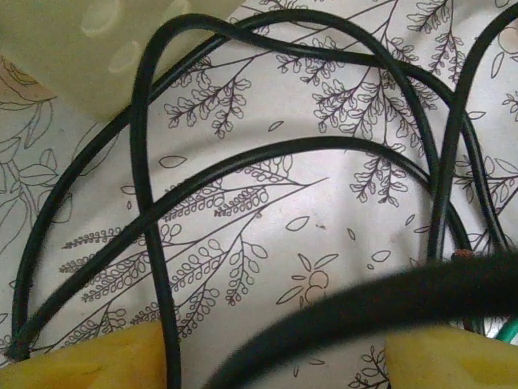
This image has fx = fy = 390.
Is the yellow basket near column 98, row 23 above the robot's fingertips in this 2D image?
yes
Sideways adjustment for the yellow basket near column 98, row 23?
32 millimetres to the left
